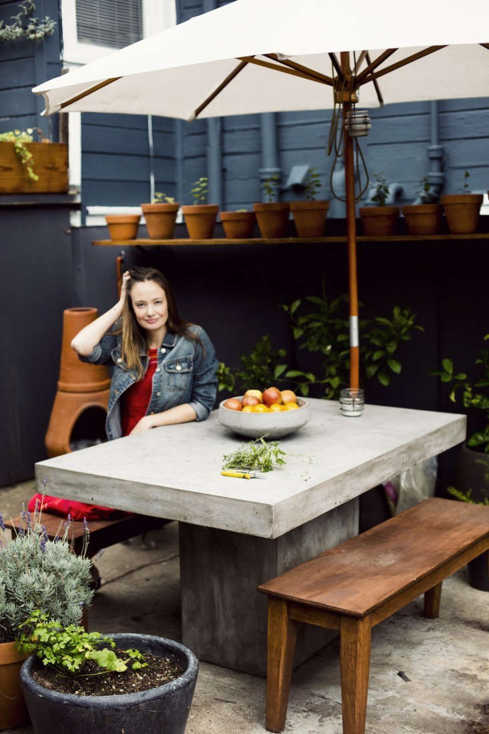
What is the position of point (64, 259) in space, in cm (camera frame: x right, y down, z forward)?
(-120, -72, 625)

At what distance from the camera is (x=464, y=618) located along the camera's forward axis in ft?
13.1

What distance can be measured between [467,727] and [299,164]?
4.16 metres

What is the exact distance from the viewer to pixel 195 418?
4082 millimetres

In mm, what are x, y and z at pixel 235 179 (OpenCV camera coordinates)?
(-61, -1331, 6676)

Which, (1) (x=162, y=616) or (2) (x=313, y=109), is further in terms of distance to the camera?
(2) (x=313, y=109)

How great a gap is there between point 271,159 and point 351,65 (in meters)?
1.78

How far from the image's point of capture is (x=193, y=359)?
4246 mm

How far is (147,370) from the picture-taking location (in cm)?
424

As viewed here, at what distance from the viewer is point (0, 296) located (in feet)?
19.0

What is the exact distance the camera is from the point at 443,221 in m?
5.05

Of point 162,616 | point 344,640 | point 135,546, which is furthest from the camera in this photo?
point 135,546

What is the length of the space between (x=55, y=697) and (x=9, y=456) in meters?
3.55

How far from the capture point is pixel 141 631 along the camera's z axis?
383cm

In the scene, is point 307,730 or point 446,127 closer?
point 307,730

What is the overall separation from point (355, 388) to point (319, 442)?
57cm

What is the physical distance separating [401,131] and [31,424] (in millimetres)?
3003

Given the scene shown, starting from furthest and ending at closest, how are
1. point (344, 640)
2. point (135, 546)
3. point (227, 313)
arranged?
point (227, 313)
point (135, 546)
point (344, 640)

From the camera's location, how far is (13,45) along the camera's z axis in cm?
621

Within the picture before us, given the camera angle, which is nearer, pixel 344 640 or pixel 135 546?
pixel 344 640

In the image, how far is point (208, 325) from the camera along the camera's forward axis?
6148 mm

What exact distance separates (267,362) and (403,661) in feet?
7.35

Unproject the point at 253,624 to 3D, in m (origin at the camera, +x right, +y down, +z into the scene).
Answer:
(0.03, 0.94, 3.44)
